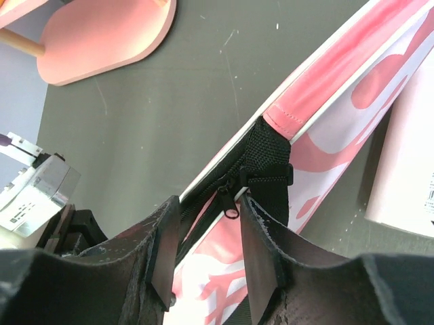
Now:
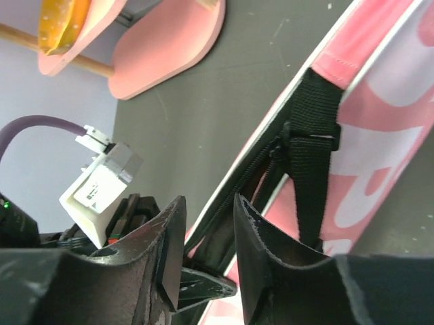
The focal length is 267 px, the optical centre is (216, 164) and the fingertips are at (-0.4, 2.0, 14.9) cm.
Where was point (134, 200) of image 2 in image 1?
[68, 213]
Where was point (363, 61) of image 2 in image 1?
[307, 118]
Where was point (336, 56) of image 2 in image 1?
[285, 110]
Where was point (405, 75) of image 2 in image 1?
[338, 130]
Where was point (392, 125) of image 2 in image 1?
[323, 167]
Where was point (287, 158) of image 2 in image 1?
[231, 195]
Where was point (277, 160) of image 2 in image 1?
[223, 195]
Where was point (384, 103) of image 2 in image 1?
[319, 151]
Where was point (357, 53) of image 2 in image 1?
[302, 110]
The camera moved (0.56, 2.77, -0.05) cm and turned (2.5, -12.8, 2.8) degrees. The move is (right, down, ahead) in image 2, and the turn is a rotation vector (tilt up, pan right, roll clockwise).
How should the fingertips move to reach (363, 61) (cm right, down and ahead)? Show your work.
Same point in image 1: (307, 118)
Lens distortion: small
With the camera's turn undone = (307, 118) rotated by (-2.5, 12.8, -2.8) degrees = (377, 119)
Disparity in y = 119 − 61 = 58 px
Pixels from centre = 119 − 164 = -45 px
Depth = (focal length × move down − pixels from centre × move ahead) / disparity = (267 × 2.77 − (-45) × (-0.05)) / 58 = (739.59 − 2.25) / 58 = 737.34 / 58 = 12.7 cm
Right of the camera = (x − centre x) × depth / focal length = (363 − 216) × 12.7 / 267 = 7.0 cm
Down from the camera = (y − centre y) × depth / focal length = (61 − 164) × 12.7 / 267 = -4.9 cm
From the fingertips = (right, down, depth) − fingertips = (7.0, -4.9, 12.7) − (-0.4, 2.0, 14.9) = (7.4, -6.9, -2.2) cm
Between the fingers? no
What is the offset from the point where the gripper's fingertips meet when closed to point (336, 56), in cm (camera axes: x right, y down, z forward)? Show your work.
Same point in image 1: (285, 110)
Lens distortion: small
With the camera's turn undone = (285, 110) rotated by (-2.5, 12.8, -2.8) degrees = (350, 113)
Disparity in y = 113 − 56 = 57 px
Pixels from centre = 113 − 164 = -51 px
Depth = (focal length × move down − pixels from centre × move ahead) / disparity = (267 × 2.77 − (-51) × (-0.05)) / 57 = (739.59 − 2.55) / 57 = 737.04 / 57 = 12.9 cm
Right of the camera = (x − centre x) × depth / focal length = (336 − 216) × 12.9 / 267 = 5.8 cm
Down from the camera = (y − centre y) × depth / focal length = (56 − 164) × 12.9 / 267 = -5.2 cm
From the fingertips = (right, down, depth) − fingertips = (5.8, -5.2, 12.9) − (-0.4, 2.0, 14.9) = (6.2, -7.2, -2.0) cm
Between the fingers? no
